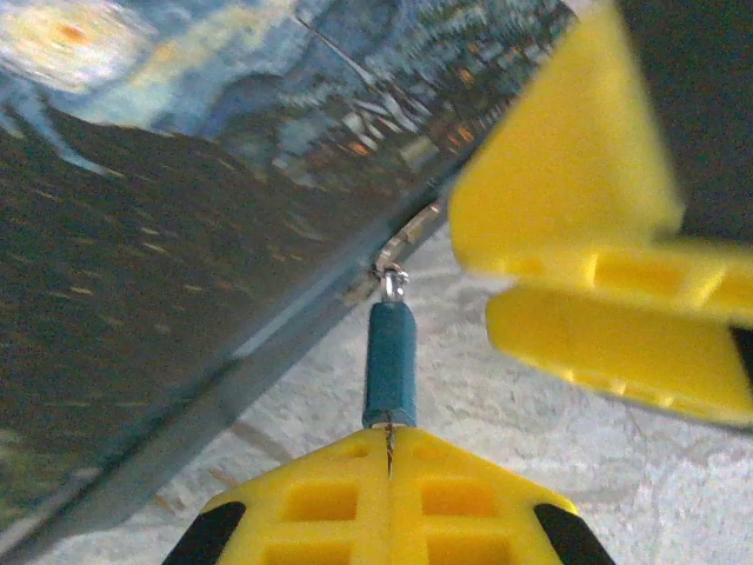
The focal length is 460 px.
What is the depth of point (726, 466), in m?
0.167
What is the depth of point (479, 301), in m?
0.167
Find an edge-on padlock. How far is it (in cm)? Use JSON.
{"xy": [388, 358], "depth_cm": 10.1}
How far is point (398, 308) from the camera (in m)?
0.110
